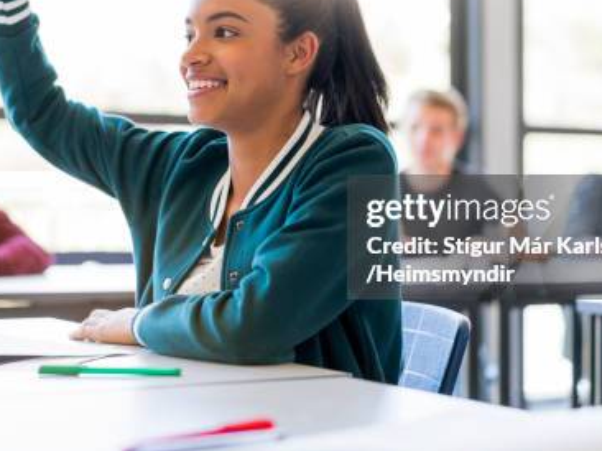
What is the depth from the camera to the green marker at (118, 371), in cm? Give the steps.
Edges: (37, 370), (180, 371)
True size across the view ≈ 16.8 cm
Apparent size = √((180 - 37)² + (371 - 370)²) = 143 px
Focal length ≈ 1100 px
Depth = focal length × true size / apparent size = 1100 × 16.8 / 143 = 129.2 cm
